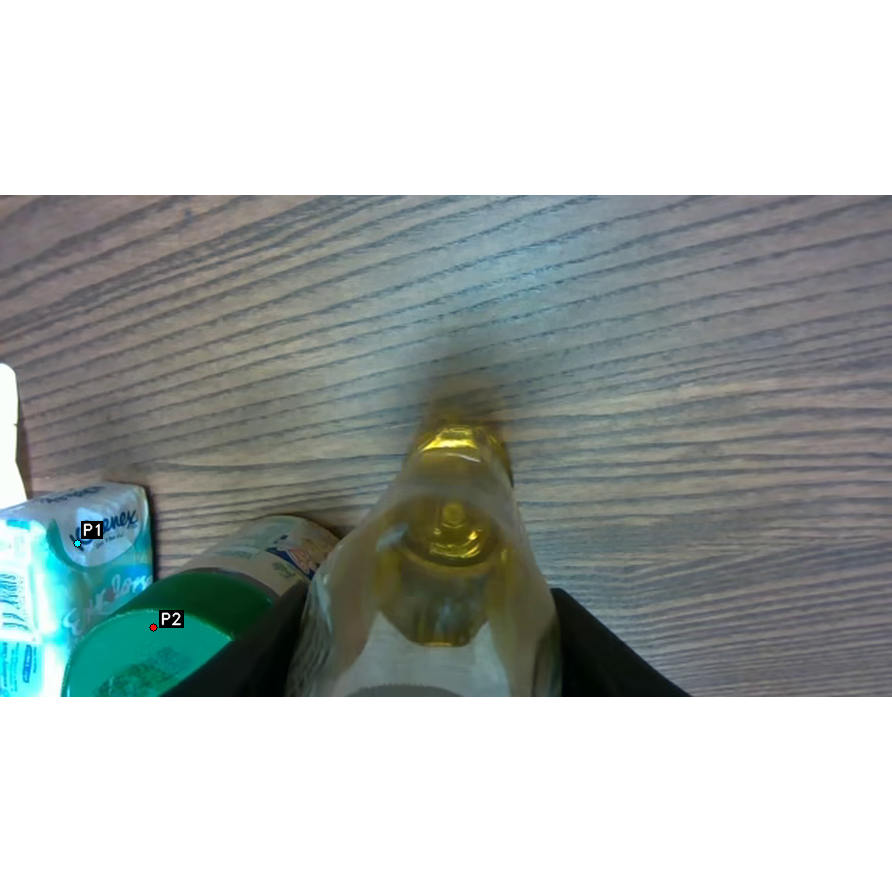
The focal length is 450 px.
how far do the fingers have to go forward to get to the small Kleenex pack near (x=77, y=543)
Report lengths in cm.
~6.5 cm
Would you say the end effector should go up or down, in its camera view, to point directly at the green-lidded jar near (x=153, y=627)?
down
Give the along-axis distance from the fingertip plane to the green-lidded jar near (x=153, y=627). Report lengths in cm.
~1.7 cm
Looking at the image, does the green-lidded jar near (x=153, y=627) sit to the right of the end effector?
no
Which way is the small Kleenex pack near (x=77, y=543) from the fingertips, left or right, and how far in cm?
13.7 cm left
